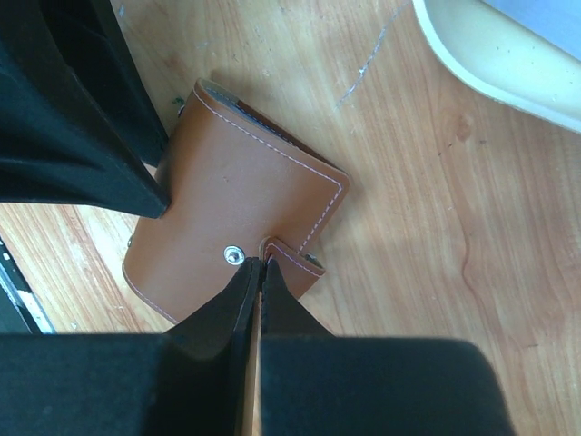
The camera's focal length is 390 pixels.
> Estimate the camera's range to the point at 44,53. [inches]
Approx. 3.7 in
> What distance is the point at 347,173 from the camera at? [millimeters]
Approx. 162 mm
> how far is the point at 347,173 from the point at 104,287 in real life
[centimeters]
Approx. 15.7 cm
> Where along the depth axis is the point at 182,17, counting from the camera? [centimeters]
Approx. 15.7 cm
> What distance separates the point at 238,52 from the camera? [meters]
Approx. 0.156 m
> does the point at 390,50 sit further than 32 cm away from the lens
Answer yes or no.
No
